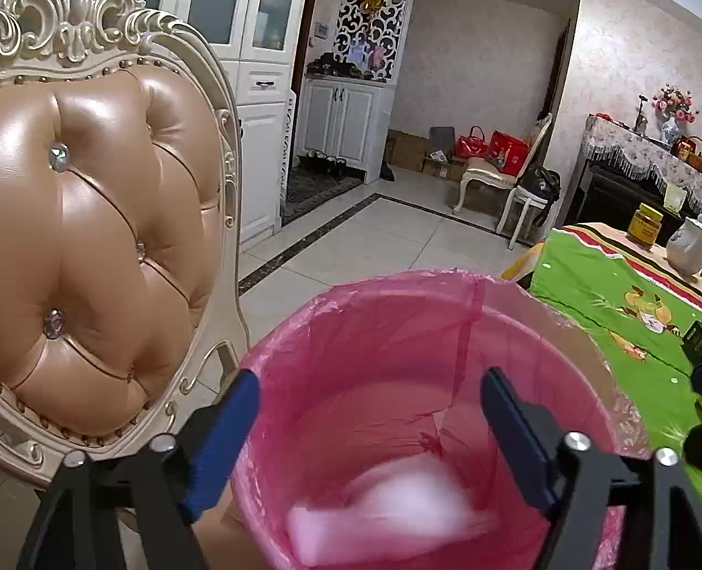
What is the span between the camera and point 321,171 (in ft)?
10.721

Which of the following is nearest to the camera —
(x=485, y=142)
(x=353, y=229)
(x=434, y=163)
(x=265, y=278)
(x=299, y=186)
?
(x=265, y=278)

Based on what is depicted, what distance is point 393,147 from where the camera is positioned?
12.751ft

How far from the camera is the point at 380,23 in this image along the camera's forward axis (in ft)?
8.525

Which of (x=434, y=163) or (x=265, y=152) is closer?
(x=265, y=152)

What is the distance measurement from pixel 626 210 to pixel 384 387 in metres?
2.474

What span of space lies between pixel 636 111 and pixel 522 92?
154.3 cm

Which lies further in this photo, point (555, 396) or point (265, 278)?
point (265, 278)

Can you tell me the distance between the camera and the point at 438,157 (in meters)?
3.737

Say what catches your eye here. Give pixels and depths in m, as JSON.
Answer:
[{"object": "green cloth", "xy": [606, 309], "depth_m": 0.359}, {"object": "jar", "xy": [645, 226], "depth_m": 0.638}, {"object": "pink bag", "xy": [406, 309], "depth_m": 0.256}, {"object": "ornate tan leather chair", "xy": [78, 231], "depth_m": 0.209}]

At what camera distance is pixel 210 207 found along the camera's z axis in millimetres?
457

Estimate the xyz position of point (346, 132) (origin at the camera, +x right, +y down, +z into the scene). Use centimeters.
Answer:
(-5.3, -143.7, 300.7)

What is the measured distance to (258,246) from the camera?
1909 mm

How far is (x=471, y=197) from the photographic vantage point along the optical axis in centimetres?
295.6

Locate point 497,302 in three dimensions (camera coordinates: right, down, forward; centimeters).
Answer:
(10.9, 1.3, 23.9)

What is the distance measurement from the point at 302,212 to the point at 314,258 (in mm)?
619

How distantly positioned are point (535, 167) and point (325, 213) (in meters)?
1.647

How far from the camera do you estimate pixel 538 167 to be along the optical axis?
2227 mm
